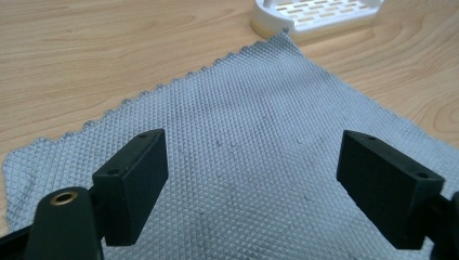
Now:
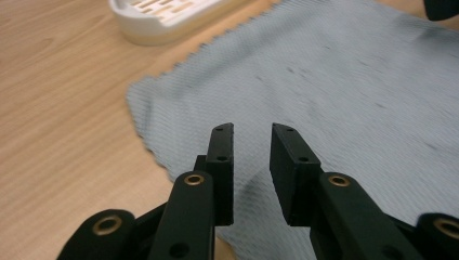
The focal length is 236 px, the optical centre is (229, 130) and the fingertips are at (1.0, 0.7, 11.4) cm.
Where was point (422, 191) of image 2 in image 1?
out of view
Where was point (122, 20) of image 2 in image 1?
[264, 16]
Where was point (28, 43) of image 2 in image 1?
[176, 15]
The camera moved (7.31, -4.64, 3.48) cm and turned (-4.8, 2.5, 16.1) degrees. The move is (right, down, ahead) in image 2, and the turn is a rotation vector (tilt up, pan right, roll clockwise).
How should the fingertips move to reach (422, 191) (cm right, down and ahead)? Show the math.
Same point in image 1: out of view, so can't triangulate
Depth by eye ≈ 12.3 cm
Right of the camera = (x - centre x) * depth / focal length = (422 - 229) * 12.3 / 236 = 10.1 cm
Down from the camera = (y - centre y) * depth / focal length = (191 - 130) * 12.3 / 236 = 3.2 cm
Offset = (right, down, depth) - fingertips = (10.1, 3.2, 12.3) - (1.0, 0.7, 11.4) = (9.1, 2.5, 0.9) cm
Between the fingers? no
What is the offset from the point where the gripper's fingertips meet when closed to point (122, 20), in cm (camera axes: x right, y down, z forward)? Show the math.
Same point in image 1: (264, 16)
Lens distortion: small
Without the rotation = (264, 16) rotated by (4.8, -2.5, -16.1) degrees = (218, -13)
Parallax in x = 218 - 122 = 96 px
Pixels from centre = 218 - 229 = -11 px
Depth = (focal length * move right - pixels from centre * move ahead) / parallax = (236 * 7.31 - (-11) * 3.48) / 96 = (1725.16 - (-38.28)) / 96 = 1763.44 / 96 = 18.4 cm
Right of the camera = (x - centre x) * depth / focal length = (122 - 229) * 18.4 / 236 = -8.3 cm
Down from the camera = (y - centre y) * depth / focal length = (20 - 130) * 18.4 / 236 = -8.6 cm
Offset = (right, down, depth) - fingertips = (-8.3, -8.6, 18.4) - (1.0, 0.7, 11.4) = (-9.3, -9.3, 7.0) cm
Between the fingers? no
